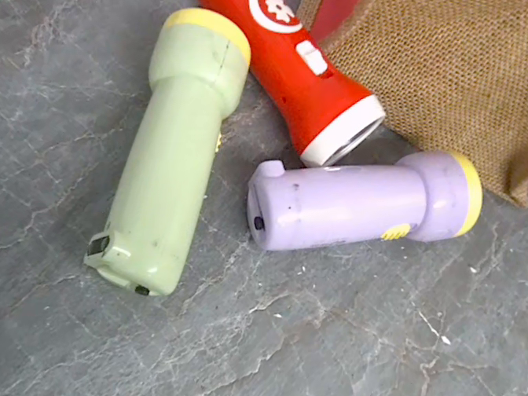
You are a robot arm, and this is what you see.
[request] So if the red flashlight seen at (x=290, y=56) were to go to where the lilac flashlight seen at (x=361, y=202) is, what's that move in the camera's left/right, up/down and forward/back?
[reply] right 1.3 inches, down 2.7 inches, back 0.4 inches
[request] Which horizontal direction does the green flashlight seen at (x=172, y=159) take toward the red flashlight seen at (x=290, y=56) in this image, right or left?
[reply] right
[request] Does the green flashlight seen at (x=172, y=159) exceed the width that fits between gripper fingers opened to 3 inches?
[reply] nope
